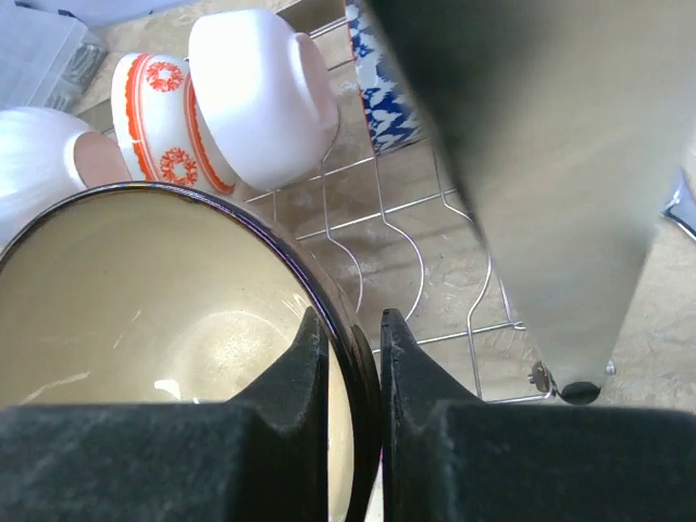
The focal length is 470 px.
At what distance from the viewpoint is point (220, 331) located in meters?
0.18

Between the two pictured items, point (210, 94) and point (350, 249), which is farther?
point (350, 249)

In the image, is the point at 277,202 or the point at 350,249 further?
the point at 277,202

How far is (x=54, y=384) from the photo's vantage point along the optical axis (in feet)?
0.55

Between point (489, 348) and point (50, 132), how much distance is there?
328 mm

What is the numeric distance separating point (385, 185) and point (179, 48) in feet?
1.03

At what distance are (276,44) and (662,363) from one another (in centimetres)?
27.0

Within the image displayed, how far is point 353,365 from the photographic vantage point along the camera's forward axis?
11.4cm

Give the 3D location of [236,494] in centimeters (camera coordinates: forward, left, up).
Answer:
(3.4, 0.8, -1.7)

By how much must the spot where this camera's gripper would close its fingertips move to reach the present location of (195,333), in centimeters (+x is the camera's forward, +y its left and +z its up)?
(3.3, 6.2, -1.0)

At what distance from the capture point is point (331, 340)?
4.50 inches

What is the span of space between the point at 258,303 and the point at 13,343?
0.08m

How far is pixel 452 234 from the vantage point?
313 mm

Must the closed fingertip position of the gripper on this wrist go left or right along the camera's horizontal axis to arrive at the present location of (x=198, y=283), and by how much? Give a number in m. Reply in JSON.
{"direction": "left", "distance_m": 0.058}

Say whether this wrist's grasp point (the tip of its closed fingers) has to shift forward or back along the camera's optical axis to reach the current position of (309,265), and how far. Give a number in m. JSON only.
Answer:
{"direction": "back", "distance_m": 0.028}

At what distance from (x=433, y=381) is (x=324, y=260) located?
0.27m

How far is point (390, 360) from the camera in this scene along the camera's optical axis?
0.10 meters

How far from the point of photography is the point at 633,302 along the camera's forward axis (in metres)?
0.26

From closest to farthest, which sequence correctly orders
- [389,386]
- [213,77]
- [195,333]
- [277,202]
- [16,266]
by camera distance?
[389,386]
[16,266]
[195,333]
[213,77]
[277,202]

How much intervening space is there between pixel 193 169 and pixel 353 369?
0.22 metres

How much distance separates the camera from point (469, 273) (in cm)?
30.0

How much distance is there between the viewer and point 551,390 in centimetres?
25.8

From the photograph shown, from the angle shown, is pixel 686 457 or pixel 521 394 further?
pixel 521 394

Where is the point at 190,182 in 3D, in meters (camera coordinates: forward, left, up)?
(0.297, 0.097, 0.049)

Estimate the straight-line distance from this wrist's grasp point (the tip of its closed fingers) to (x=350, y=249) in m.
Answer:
0.20

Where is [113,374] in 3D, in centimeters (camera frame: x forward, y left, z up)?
(17.8, 8.8, -4.3)

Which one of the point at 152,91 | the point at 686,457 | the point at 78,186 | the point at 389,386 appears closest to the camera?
the point at 686,457
